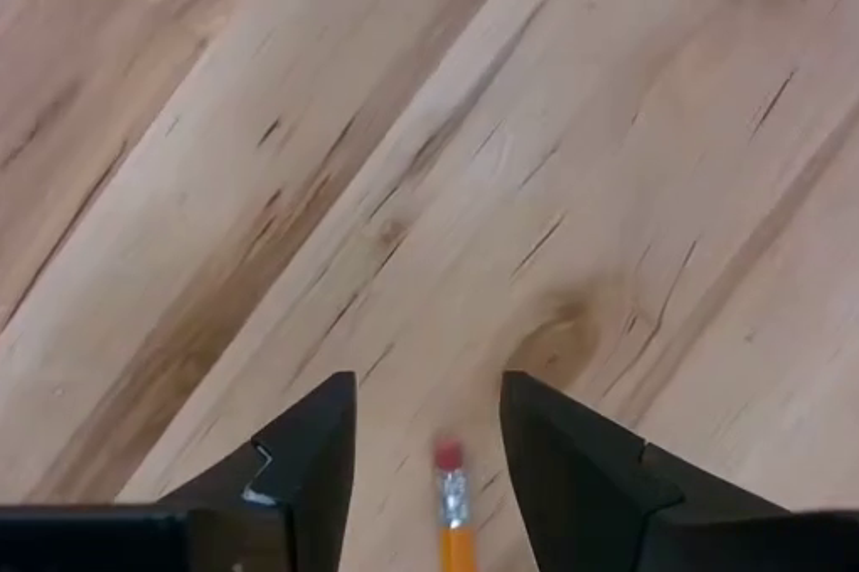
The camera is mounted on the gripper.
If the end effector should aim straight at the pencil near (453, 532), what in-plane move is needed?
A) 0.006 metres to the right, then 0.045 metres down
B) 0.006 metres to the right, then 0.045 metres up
A
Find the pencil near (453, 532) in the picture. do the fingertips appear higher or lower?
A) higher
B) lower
A
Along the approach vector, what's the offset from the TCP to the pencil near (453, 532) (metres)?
0.013 metres
